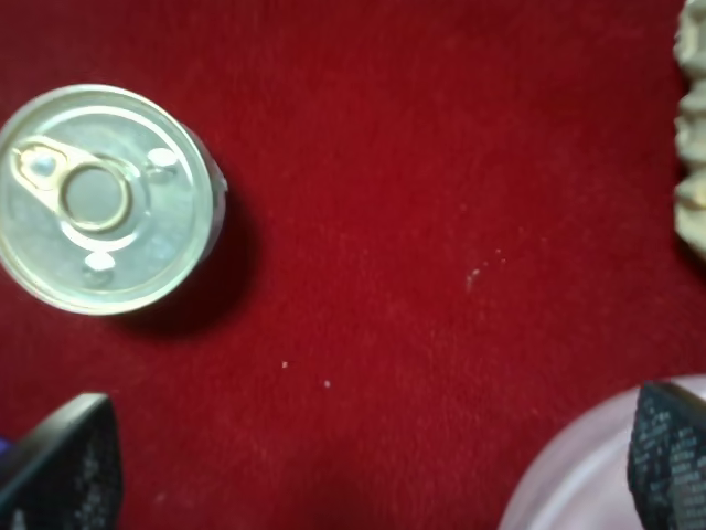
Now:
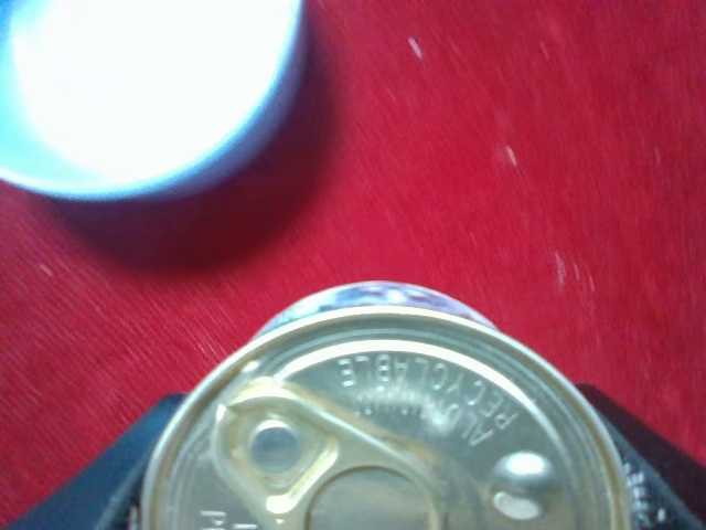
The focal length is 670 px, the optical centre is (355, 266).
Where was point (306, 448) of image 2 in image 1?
moved
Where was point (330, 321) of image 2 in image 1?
moved
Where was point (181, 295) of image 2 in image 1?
out of view
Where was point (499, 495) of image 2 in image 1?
moved
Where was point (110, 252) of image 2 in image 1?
out of view
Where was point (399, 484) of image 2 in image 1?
moved
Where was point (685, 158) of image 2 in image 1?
out of view
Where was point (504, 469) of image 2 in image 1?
moved
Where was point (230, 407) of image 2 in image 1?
moved
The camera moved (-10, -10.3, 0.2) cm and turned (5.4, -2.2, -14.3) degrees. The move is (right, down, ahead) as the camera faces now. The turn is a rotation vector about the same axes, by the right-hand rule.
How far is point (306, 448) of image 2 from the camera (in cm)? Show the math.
Same point in image 1: it moved, so can't triangulate
Depth by eye ≈ 8.7 cm
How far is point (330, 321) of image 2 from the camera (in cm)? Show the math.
Same point in image 1: it moved, so can't triangulate
Depth by eye ≈ 8.9 cm
